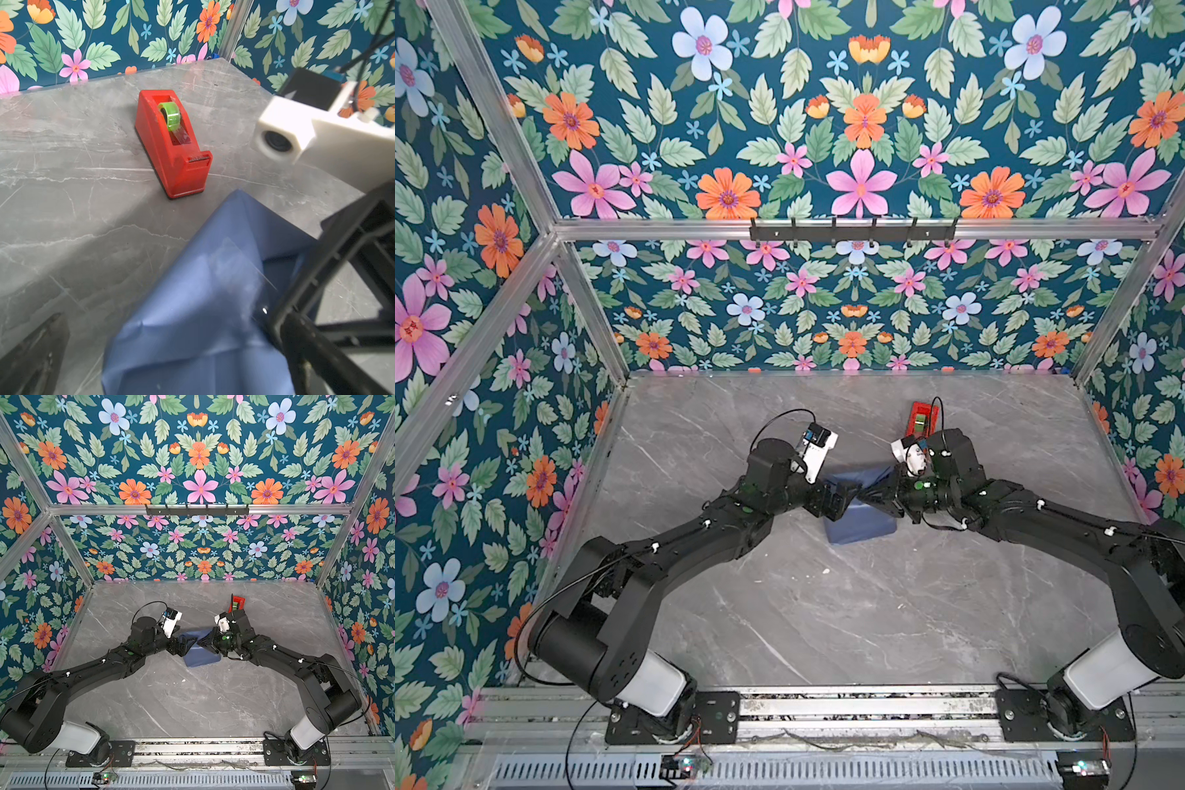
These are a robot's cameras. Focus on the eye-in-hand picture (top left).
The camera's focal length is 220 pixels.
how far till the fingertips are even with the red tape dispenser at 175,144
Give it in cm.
24.6 cm
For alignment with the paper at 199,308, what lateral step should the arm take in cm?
1.2 cm to the right
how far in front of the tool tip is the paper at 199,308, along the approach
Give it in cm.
1.7 cm
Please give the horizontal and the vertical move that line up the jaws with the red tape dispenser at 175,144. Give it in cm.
0.1 cm to the right / 1.5 cm up
